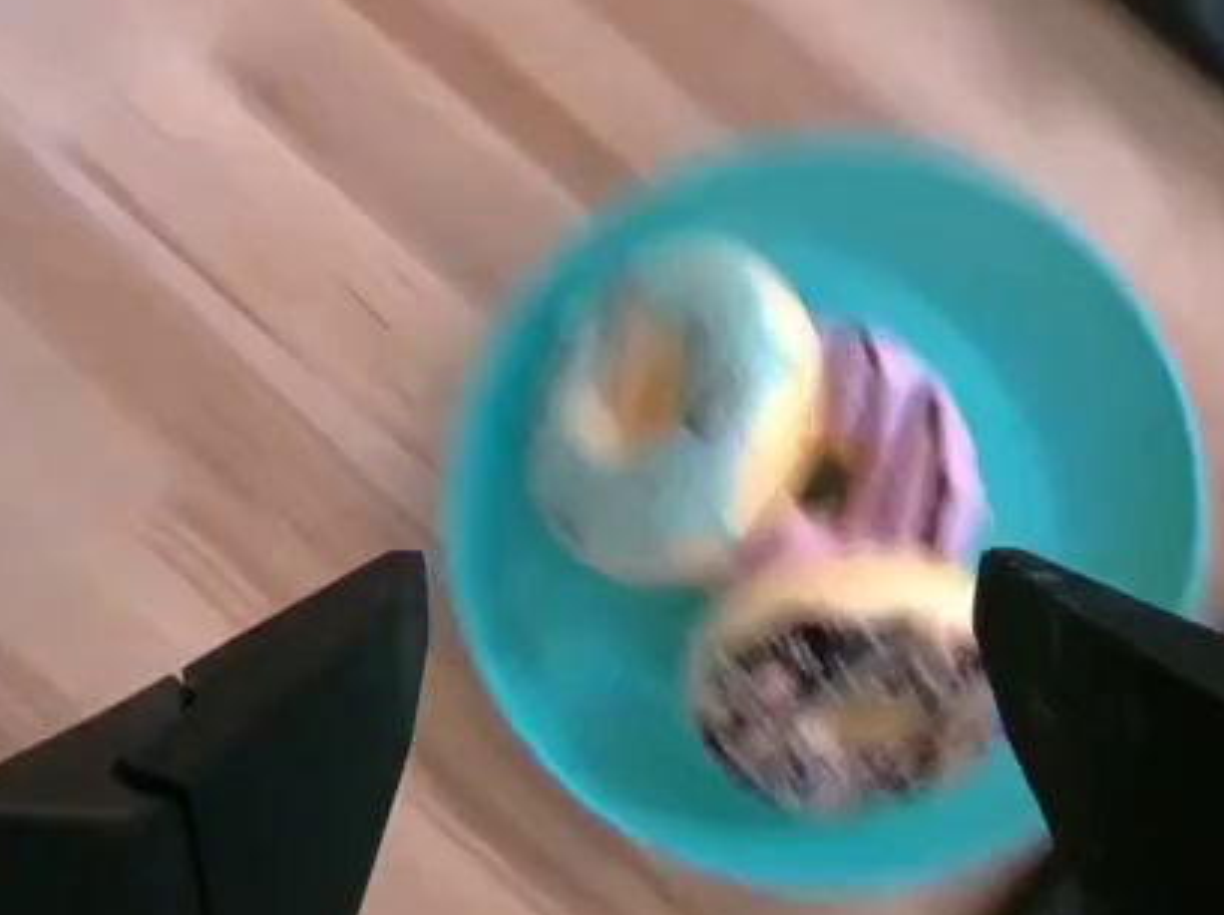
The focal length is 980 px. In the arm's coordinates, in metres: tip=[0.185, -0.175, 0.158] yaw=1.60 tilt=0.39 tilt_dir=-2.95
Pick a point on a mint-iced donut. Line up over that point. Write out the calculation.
Mint-iced donut: at (671, 447)
Where the gripper would land: (706, 519)
Offset right in the picture ≈ -0.008 m
Offset up in the picture ≈ 0.016 m
Picture right, in the arm's axes = (cos(yaw), sin(yaw)) = (cos(1.60), sin(1.60)) = (-0.029, 1.000)
Picture up, in the arm's axes = (-sin(yaw), cos(yaw)) = (-1.000, -0.029)
Move = offset right · picture right + offset up · picture up = -0.008 · (-0.029, 1.000) + 0.016 · (-1.000, -0.029) = (-0.016, -0.008) m
Target = tip + move = (0.185, -0.175) + (-0.016, -0.008) = (0.169, -0.183) m
Length of the move = √((-0.016)² + (-0.008)²) = 0.018 m
Lined up before moving (within 0.02 m)? 0.018 < 0.02, so yes
